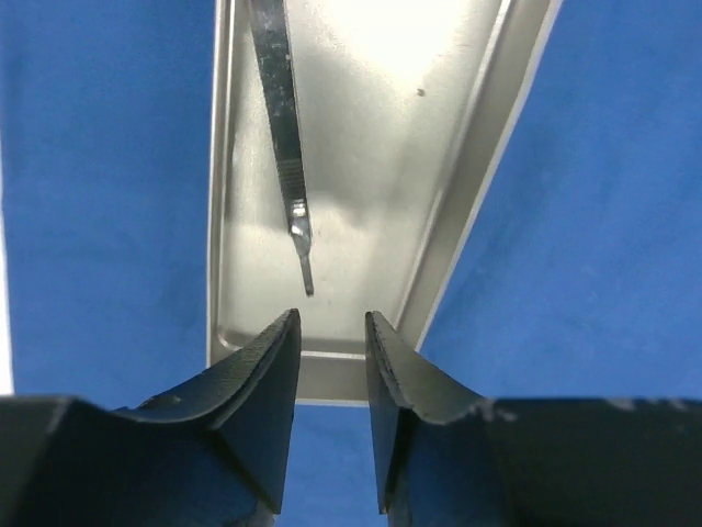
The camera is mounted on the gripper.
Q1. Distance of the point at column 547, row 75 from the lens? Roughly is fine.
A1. 15 centimeters

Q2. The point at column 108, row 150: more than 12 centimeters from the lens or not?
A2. Yes

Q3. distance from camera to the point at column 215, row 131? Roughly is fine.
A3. 15 centimeters

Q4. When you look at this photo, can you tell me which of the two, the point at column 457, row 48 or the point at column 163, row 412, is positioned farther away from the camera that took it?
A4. The point at column 457, row 48

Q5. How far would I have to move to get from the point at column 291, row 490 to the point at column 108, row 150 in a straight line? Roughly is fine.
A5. 24 centimeters

